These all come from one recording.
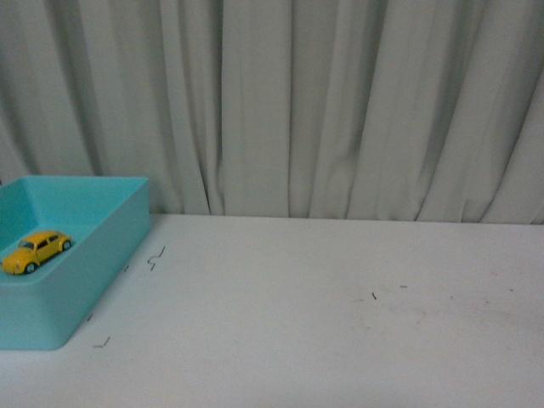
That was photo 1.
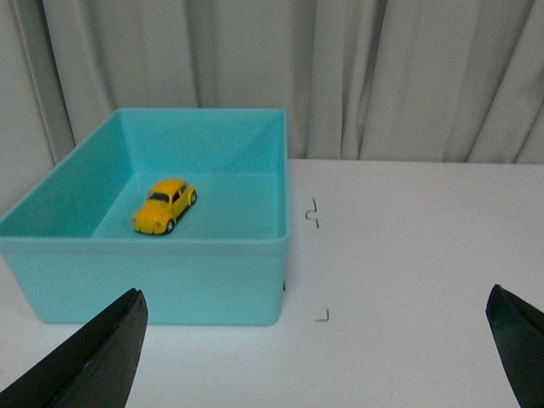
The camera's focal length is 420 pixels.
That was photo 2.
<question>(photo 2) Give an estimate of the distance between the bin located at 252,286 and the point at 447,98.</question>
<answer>Approx. 16.3 inches.</answer>
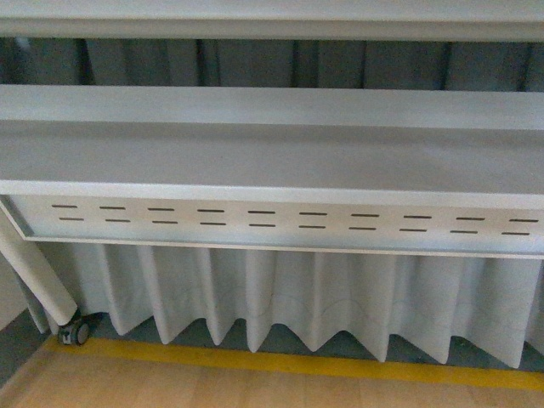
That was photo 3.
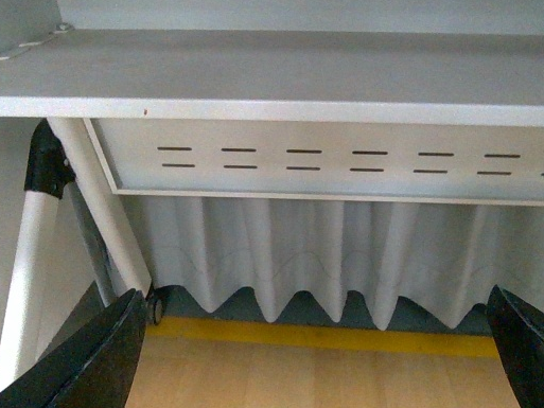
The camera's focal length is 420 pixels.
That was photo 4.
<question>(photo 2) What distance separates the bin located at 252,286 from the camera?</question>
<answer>Approx. 14.3 inches.</answer>
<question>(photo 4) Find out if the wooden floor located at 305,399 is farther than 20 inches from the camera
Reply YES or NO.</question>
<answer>YES.</answer>
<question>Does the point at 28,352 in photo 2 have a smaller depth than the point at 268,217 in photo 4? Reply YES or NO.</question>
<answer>YES.</answer>
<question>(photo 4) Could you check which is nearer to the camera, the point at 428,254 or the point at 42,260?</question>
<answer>The point at 42,260.</answer>
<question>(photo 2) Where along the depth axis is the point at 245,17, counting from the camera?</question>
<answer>Approx. 21.9 inches.</answer>
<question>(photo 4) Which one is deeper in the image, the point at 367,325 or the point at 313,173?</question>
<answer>The point at 367,325.</answer>
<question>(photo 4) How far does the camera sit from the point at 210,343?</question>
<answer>Approx. 33.1 inches.</answer>
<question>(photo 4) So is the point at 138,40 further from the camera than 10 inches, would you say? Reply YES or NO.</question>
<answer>YES.</answer>
